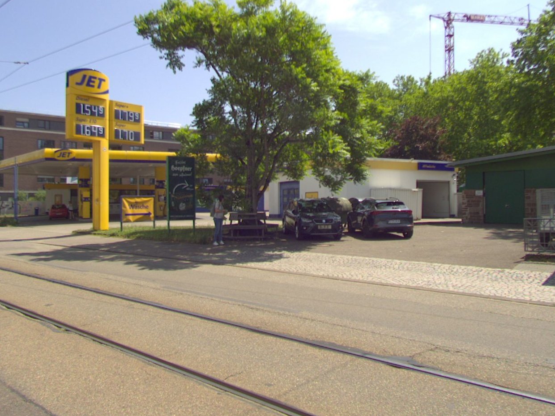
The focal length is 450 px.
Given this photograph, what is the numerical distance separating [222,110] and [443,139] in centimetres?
3358

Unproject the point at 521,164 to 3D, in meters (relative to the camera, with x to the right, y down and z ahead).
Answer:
(12.29, -2.13, 23.05)

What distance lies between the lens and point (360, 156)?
17533 millimetres

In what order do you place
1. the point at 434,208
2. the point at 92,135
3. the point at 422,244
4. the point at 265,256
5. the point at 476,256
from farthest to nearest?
1. the point at 434,208
2. the point at 92,135
3. the point at 422,244
4. the point at 265,256
5. the point at 476,256

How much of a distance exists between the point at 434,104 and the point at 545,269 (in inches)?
1764

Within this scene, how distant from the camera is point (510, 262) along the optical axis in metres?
10.7

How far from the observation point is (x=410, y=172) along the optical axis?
35285mm

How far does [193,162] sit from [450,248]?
10.4 m

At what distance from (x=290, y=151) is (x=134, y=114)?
8725mm

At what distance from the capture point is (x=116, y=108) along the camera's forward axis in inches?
894

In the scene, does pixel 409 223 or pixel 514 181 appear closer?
pixel 409 223

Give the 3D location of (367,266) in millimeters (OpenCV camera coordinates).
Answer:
(2146, 1356, 10827)

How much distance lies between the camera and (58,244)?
18218mm

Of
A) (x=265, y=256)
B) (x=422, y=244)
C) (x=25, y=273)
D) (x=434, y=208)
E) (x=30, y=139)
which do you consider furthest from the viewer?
(x=30, y=139)

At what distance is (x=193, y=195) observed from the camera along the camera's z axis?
18.5 metres

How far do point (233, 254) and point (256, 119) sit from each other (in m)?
6.07

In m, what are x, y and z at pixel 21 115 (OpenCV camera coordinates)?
(-44.61, -15.76, 75.62)

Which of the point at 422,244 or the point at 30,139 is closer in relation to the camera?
the point at 422,244

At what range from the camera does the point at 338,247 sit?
14736 mm

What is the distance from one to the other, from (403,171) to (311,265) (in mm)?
25678

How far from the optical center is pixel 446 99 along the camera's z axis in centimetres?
4719

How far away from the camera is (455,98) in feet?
153

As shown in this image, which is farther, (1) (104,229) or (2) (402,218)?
(1) (104,229)
